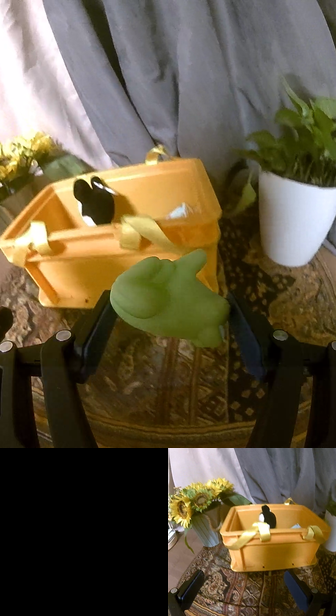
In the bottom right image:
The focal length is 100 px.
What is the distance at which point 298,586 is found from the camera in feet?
0.23

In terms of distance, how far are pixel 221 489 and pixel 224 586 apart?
0.31 meters

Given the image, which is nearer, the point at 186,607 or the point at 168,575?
the point at 186,607

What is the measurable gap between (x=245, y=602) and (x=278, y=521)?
0.999ft

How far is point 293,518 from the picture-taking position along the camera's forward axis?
367 mm

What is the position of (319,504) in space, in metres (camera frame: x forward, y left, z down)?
(0.425, -0.375, -0.158)

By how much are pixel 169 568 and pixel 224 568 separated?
0.27 metres

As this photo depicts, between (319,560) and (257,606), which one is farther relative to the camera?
(319,560)

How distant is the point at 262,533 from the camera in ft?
0.63

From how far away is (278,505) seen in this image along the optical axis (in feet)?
1.14

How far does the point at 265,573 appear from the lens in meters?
0.27

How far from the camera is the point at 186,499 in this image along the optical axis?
20.2cm

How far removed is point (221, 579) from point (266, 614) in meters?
0.17

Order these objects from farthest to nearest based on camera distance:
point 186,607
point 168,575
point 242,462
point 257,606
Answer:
point 242,462, point 168,575, point 257,606, point 186,607

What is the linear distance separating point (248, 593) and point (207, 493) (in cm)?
29.5

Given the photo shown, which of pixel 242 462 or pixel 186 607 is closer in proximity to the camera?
pixel 186 607

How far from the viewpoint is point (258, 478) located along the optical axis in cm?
37.2

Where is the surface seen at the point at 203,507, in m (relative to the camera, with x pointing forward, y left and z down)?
(0.225, 0.123, -0.066)

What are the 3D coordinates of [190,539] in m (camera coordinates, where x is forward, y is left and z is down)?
(0.447, 0.330, 0.036)

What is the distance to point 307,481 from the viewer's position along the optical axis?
0.30 meters

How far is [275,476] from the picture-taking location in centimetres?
34.5

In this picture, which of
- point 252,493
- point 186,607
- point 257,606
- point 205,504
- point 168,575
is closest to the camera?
point 186,607

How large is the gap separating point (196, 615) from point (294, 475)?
0.60 meters
